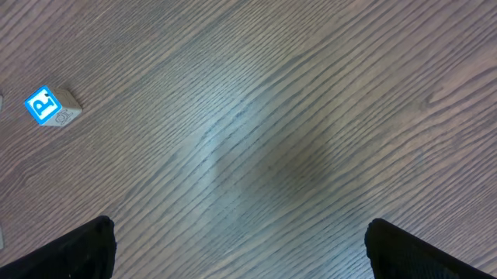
What's the approach distance from the fingertips to the blue-lettered cube at pixel <52, 105>? Roughly is fine. Tell me briefly.
Around 0.17 m to go.
Relative to my fingertips, how far to the side is the blue-lettered cube at pixel <52, 105>? Roughly is fine. Answer in a sentence.
That's 0.19 m left.
